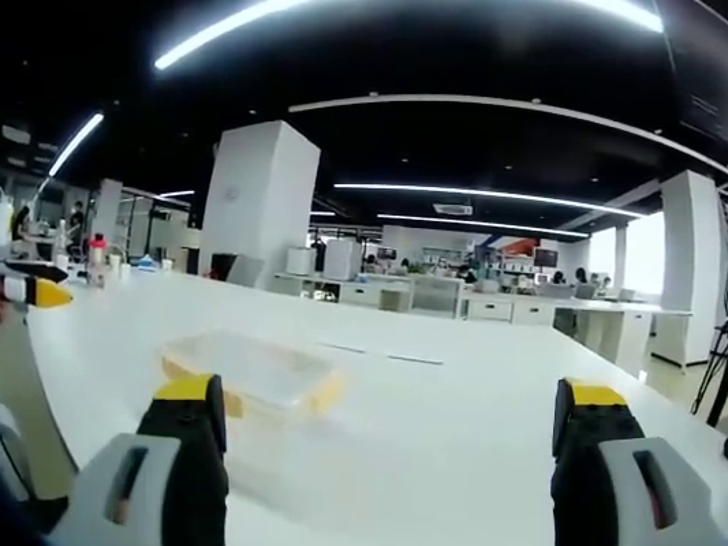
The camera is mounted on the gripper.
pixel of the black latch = not found
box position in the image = x=254, y=377
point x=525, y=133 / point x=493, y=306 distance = 227 cm
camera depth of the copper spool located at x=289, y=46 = not in frame
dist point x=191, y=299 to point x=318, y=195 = 504 cm
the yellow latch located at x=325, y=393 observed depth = 24 cm
